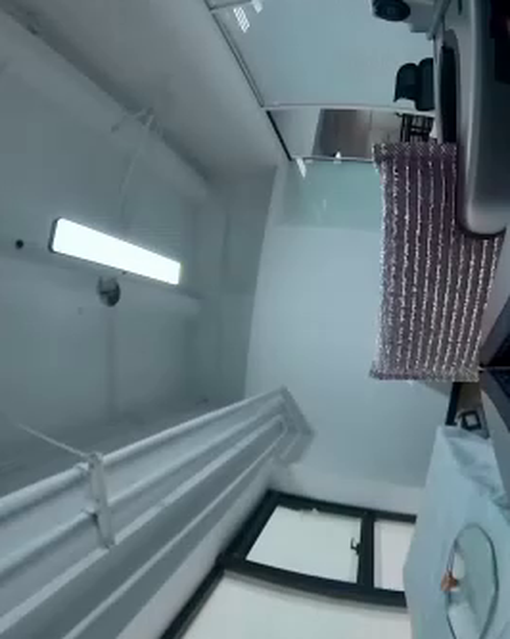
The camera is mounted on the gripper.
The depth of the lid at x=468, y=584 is 0.4 m.
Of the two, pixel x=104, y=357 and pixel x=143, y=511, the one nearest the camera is pixel x=143, y=511.
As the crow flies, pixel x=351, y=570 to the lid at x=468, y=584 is 1.3 m.
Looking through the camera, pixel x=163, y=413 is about 3.1 m away.
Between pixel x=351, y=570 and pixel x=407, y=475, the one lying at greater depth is pixel x=407, y=475.
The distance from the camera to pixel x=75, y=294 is 2.3 m.
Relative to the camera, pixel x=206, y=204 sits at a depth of 3.9 m.
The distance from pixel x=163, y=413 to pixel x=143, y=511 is 2.0 m.
